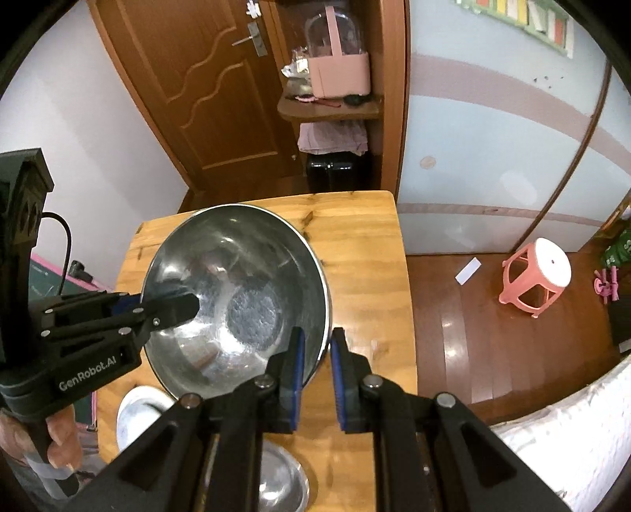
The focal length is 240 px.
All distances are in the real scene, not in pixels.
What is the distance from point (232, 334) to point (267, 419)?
0.105 m

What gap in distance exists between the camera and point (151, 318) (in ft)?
0.373

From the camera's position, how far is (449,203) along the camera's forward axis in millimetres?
776

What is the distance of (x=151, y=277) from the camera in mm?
134

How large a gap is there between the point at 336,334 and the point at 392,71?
1.832ft

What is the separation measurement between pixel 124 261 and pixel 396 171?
81.5cm

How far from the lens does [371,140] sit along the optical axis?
2.512ft

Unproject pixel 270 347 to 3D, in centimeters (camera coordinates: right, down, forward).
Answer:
(-3.1, 5.2, 15.2)

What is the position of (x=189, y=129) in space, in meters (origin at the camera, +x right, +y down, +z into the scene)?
(-0.764, -0.844, 1.111)

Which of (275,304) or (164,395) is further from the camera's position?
(164,395)

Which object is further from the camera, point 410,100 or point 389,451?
point 410,100

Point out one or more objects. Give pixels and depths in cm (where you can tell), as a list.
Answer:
- pink stool [536,276]
- steel plate [138,418]: 30.0 cm
- large bowl [237,292]: 16.5 cm

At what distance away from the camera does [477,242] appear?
97.7 cm

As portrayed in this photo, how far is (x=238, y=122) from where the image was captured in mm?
1115

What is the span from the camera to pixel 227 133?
1177 millimetres

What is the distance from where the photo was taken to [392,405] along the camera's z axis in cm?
6.3

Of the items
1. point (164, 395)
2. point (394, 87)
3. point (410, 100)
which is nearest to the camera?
point (164, 395)

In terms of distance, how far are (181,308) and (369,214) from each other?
1.213ft
